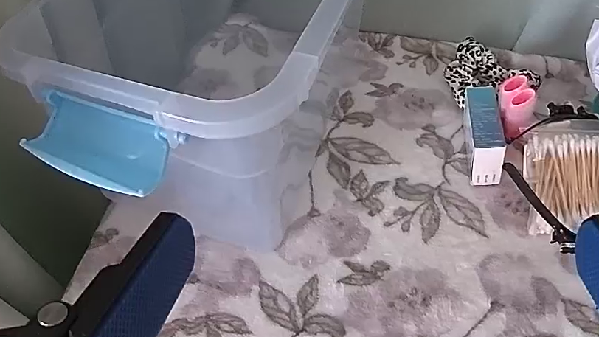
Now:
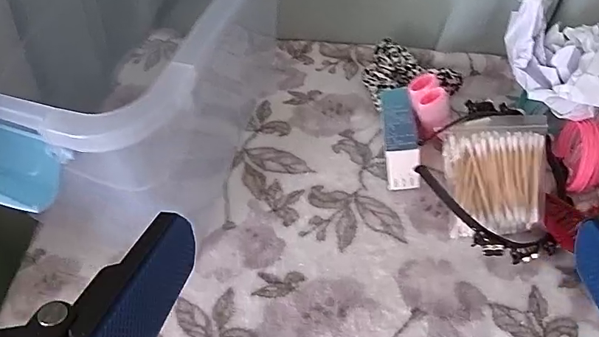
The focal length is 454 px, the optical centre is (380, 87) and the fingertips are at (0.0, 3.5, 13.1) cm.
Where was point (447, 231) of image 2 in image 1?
[526, 228]
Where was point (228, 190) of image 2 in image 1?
[313, 178]
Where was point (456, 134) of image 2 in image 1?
[539, 135]
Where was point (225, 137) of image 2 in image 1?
[312, 125]
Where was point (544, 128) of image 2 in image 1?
out of view
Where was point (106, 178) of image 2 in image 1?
[213, 165]
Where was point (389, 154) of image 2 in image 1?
[476, 151]
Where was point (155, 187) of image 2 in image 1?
[261, 175]
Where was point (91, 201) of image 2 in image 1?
[185, 186]
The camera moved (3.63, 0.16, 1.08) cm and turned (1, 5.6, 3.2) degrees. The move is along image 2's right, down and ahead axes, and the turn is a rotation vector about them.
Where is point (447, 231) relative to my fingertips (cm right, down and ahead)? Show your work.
In image 1: (526, 228)
Lens distortion: too large to triangulate
Depth by eye ≈ 32.6 cm
Right of the camera ≈ 5.1 cm
Down from the camera ≈ 10.8 cm
Offset = (right, down, depth) − fingertips = (5.1, 10.8, 32.6) − (0.0, 3.5, 13.1) = (5.1, 7.3, 19.5) cm
If I closed now, would that point be between the fingertips? no
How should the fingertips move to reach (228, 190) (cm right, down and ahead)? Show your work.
In image 1: (313, 178)
Lens distortion: too large to triangulate
Depth by eye ≈ 34.0 cm
Right of the camera ≈ -12.1 cm
Down from the camera ≈ 8.2 cm
Offset = (right, down, depth) − fingertips = (-12.1, 8.2, 34.0) − (0.0, 3.5, 13.1) = (-12.1, 4.7, 20.9) cm
If I closed now, would that point be between the fingertips? no
